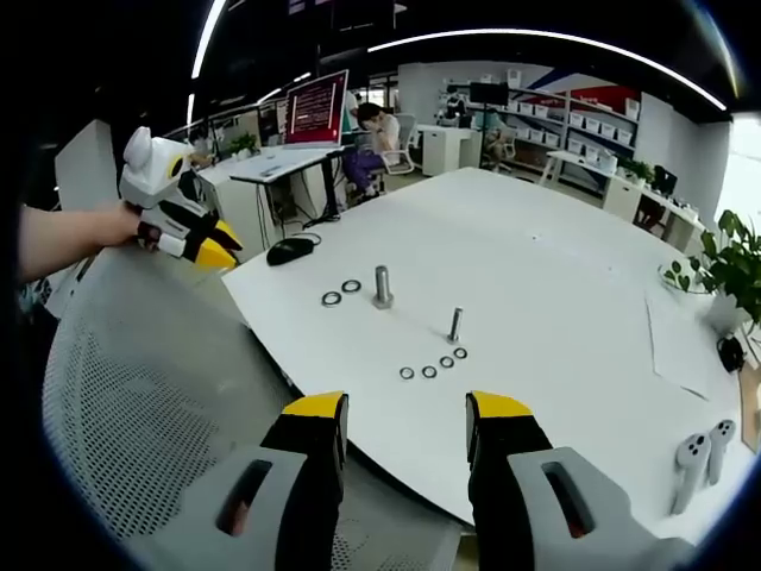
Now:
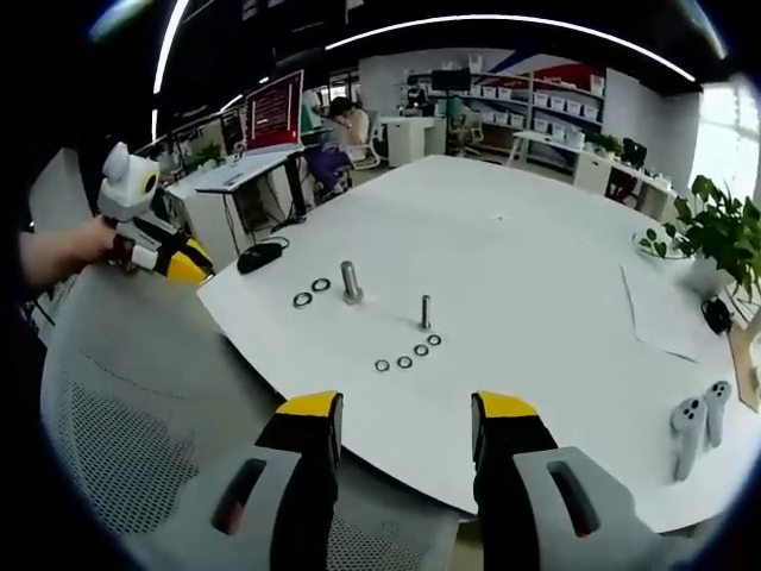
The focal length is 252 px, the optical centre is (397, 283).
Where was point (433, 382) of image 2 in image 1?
[455, 394]
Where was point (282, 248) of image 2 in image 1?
[313, 244]
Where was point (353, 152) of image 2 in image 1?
[388, 157]
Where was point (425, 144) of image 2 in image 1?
[459, 155]
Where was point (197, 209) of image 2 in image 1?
[228, 196]
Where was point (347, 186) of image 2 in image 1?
[379, 189]
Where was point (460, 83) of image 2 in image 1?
[498, 97]
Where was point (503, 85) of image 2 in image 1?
[540, 102]
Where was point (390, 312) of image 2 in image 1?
[419, 320]
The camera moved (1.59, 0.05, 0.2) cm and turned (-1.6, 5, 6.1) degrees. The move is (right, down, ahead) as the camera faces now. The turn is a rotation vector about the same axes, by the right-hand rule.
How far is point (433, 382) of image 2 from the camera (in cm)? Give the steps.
Same point in image 1: (455, 394)
Lens distortion: too large to triangulate
Estimated depth ~ 28.1 cm
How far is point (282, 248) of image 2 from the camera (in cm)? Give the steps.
Same point in image 1: (313, 244)
Lens distortion: too large to triangulate
Estimated depth ~ 53.5 cm
